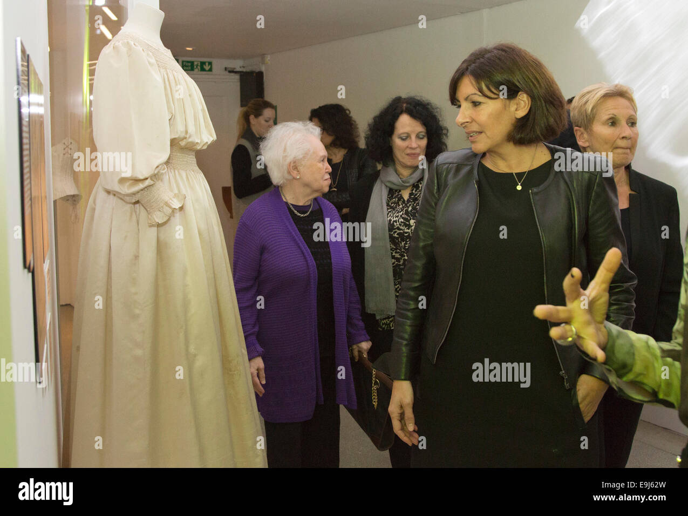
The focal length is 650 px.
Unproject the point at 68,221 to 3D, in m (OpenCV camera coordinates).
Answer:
(-1.10, -0.15, 2.58)

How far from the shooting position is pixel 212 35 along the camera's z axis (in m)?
6.44

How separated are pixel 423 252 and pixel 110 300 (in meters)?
0.92

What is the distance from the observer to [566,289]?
1.02 metres

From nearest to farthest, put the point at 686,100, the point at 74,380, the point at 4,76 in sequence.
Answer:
1. the point at 4,76
2. the point at 74,380
3. the point at 686,100

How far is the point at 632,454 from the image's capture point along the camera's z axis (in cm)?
337

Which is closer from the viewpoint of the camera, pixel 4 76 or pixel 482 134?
pixel 4 76

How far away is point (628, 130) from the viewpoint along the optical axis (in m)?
2.29

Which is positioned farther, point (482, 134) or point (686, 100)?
point (686, 100)

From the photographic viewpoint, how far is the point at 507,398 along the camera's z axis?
5.41ft

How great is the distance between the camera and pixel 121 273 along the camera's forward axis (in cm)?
187

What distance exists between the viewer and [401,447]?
2479 millimetres

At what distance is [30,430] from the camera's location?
1.17 meters

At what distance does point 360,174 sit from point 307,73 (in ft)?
11.6

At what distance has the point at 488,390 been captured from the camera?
64.8 inches

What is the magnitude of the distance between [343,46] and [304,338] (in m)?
4.82

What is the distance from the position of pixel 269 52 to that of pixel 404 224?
5.39m

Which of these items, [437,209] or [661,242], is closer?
[437,209]

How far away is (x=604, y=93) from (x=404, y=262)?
3.17 feet

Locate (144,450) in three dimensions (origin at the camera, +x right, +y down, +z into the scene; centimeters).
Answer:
(-57, 55, 187)

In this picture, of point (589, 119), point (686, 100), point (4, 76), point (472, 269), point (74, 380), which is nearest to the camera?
point (4, 76)

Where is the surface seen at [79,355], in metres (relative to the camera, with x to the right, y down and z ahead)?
(-0.78, 0.29, 1.91)
